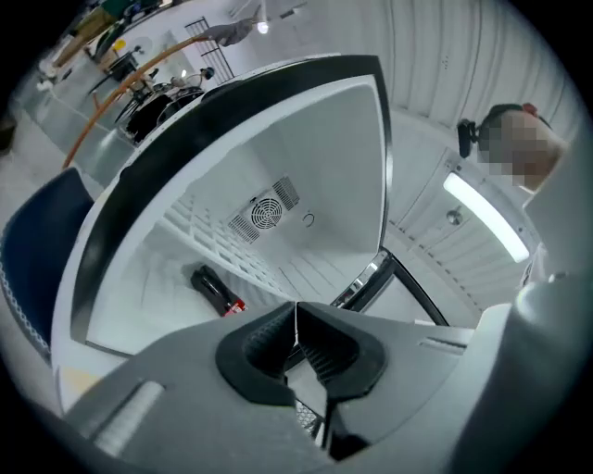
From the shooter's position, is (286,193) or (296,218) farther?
(296,218)

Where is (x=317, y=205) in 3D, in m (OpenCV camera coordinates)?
(0.069, -0.093, 0.420)

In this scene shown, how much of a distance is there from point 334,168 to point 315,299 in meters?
0.314

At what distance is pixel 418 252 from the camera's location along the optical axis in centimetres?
212.5

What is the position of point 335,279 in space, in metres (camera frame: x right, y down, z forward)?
(0.109, 0.118, 0.357)

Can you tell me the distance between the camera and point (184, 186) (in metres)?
0.064

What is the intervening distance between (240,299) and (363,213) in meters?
0.341

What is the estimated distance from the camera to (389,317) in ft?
0.932

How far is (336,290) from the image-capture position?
342 mm

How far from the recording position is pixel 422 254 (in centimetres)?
208.1

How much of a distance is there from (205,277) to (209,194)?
7.17 inches

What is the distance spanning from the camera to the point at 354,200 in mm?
265

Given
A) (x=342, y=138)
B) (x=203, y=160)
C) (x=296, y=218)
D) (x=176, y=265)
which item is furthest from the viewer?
(x=296, y=218)

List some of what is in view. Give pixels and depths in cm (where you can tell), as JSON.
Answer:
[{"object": "white wire shelf", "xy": [218, 243]}, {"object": "cola bottle", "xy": [216, 289], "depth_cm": 28.2}]

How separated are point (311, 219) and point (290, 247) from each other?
115 mm

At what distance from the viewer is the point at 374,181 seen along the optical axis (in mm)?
193

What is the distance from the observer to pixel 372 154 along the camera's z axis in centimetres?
15.9

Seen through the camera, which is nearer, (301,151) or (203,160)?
(203,160)
